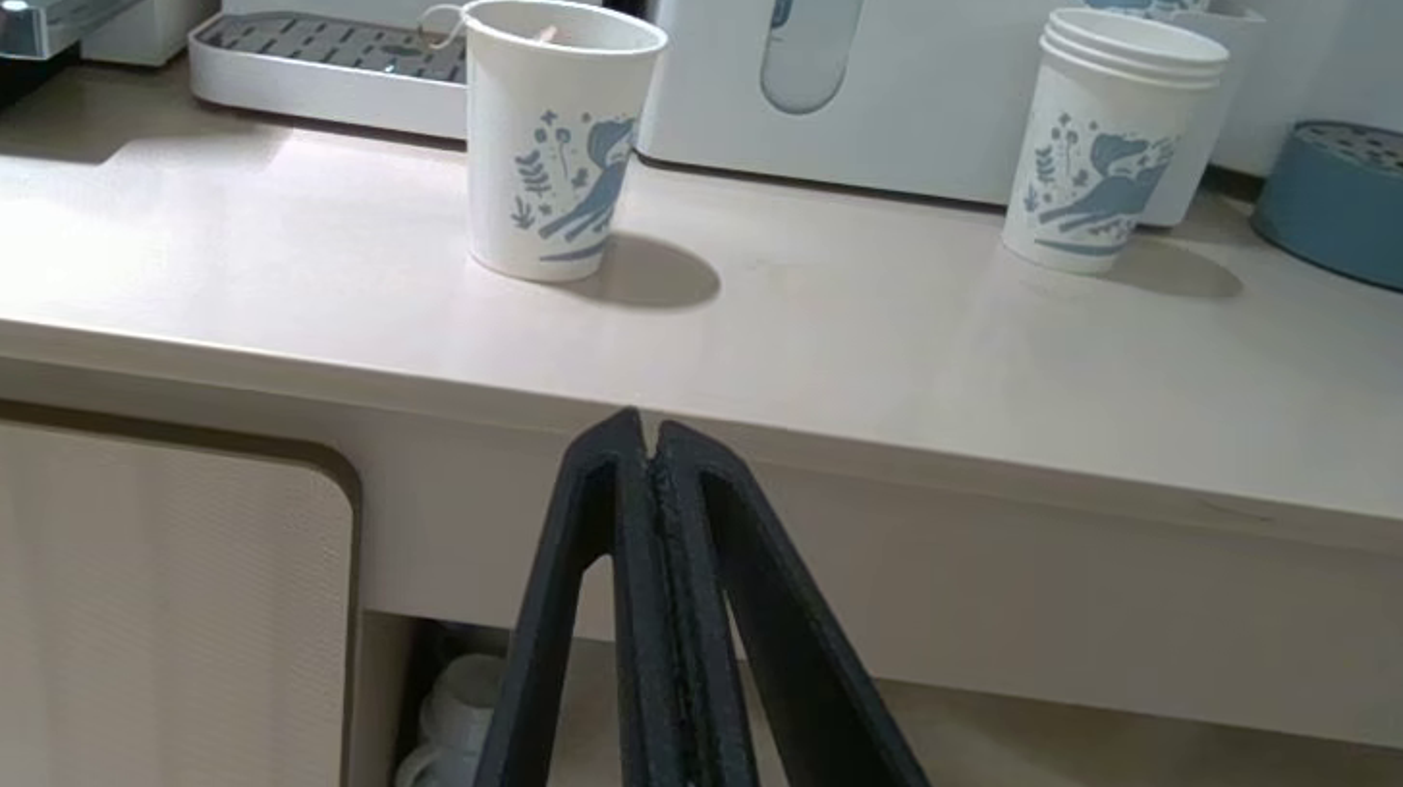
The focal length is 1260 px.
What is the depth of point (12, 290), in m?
0.420
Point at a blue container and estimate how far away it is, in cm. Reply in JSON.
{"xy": [1402, 211], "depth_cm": 59.4}
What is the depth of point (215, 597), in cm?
45.3
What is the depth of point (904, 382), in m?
0.451
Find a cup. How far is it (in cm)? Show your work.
Location: (1127, 70)
Edge pixels: (1078, 272), (1141, 19)
Size in pixels = √((1141 - 1078)² + (272 - 19)²) = 261 px
True size ≈ 11.3 cm
Distance = focal length · true size / size in pixels = 1260 · 11.3 / 261 = 54.6 cm
